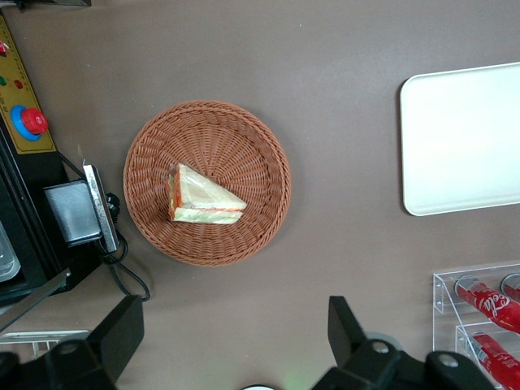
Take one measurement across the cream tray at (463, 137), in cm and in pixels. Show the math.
Physical size: about 26.4 cm
Edge pixels: (459, 70), (463, 210)
Size in pixels = sqrt((463 - 459)^2 + (210 - 70)^2) = 140 px
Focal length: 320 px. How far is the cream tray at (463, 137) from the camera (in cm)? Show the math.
Distance from the camera = focal length * physical size / size in pixels = 320 * 26.4 / 140 = 60.3 cm
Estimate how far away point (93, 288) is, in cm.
64.1
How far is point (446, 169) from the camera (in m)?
0.60
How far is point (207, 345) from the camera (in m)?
0.68
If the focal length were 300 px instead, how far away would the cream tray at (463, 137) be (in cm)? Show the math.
Distance from the camera = focal length * physical size / size in pixels = 300 * 26.4 / 140 = 56.6 cm
